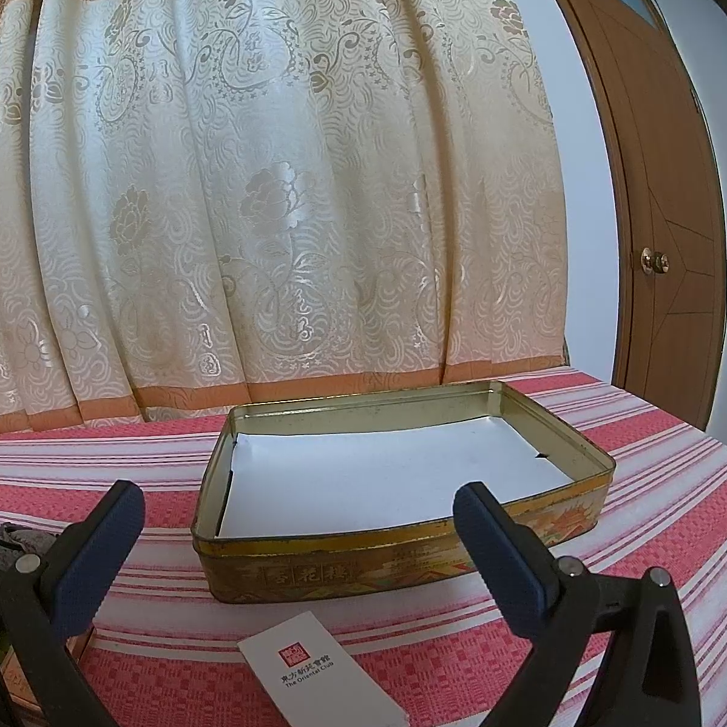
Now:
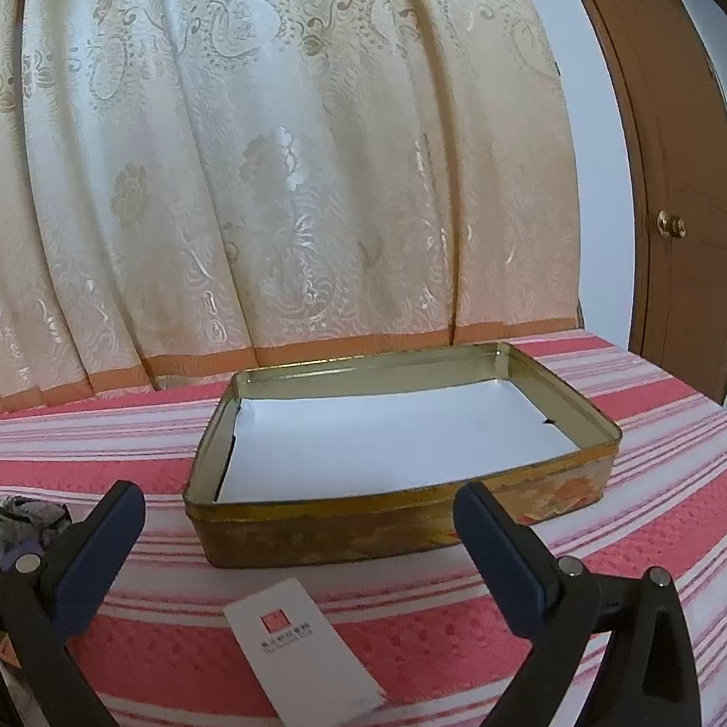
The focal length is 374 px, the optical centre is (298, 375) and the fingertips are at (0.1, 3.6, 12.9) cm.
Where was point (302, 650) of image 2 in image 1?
[324, 681]
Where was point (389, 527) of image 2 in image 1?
[399, 560]
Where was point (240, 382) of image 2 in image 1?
[237, 416]
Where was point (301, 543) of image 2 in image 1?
[312, 578]
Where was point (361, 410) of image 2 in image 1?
[357, 447]
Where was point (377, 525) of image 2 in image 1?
[388, 559]
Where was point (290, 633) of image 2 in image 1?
[311, 666]
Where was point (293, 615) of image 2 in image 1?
[311, 648]
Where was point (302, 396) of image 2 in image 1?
[298, 432]
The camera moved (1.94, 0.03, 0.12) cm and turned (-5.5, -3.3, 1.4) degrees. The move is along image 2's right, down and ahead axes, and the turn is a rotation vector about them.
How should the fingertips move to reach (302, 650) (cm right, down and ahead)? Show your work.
Match in image 1: (324, 681)
Lens distortion: too large to triangulate
Depth by eye ≈ 12.9 cm
Right of the camera ≈ 0.2 cm
Down from the camera ≈ 11.8 cm
Offset = (right, down, depth) - fingertips = (0.2, 11.8, 12.9) - (0.1, 3.6, 12.9) = (0.1, 8.2, 0.0) cm
If I closed now, would that point be between the fingertips? no
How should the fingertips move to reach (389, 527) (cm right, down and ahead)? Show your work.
Match in image 1: (399, 560)
Lens distortion: too large to triangulate
Depth by eye ≈ 18.8 cm
Right of the camera ≈ 5.0 cm
Down from the camera ≈ 8.3 cm
Offset = (right, down, depth) - fingertips = (5.0, 8.3, 18.8) - (0.1, 3.6, 12.9) = (4.9, 4.7, 5.9) cm
If I closed now, would that point be between the fingertips? no
